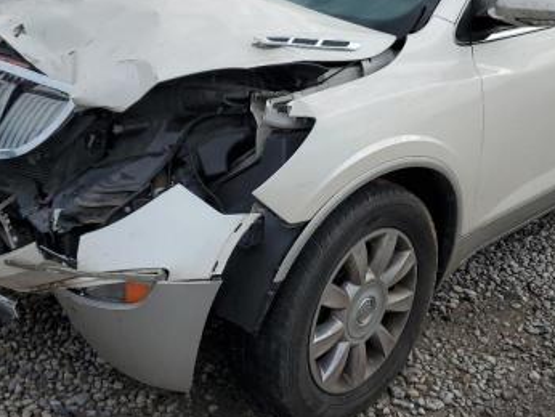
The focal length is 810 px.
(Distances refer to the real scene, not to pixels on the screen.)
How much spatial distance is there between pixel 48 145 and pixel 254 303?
0.82 m

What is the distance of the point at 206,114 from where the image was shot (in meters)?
2.58

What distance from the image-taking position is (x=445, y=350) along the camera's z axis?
3321 millimetres

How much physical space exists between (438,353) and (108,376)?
50.9 inches

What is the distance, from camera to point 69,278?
7.35 ft

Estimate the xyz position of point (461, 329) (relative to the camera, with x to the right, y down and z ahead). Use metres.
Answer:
(0.78, 0.51, 3.47)

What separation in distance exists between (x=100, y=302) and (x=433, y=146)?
1.20 m

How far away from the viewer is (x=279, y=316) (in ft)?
7.98

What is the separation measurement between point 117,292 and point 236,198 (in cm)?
43

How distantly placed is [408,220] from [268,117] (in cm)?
65

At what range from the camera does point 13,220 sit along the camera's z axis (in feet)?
8.21

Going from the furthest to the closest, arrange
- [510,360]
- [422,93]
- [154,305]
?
1. [510,360]
2. [422,93]
3. [154,305]

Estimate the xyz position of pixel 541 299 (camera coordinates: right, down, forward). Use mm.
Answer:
(1217, 416, 3763)

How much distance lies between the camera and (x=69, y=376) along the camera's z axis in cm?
299

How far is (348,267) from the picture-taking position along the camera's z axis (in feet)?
8.58

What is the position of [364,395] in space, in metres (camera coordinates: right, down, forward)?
(0.30, 0.64, 2.83)

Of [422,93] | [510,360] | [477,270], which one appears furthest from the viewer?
[477,270]

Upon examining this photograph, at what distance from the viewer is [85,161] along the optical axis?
255 cm

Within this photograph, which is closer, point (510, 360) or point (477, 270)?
point (510, 360)

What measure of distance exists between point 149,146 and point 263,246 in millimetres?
495

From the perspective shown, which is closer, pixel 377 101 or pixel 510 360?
pixel 377 101

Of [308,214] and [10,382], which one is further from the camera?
[10,382]

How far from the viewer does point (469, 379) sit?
3154 mm
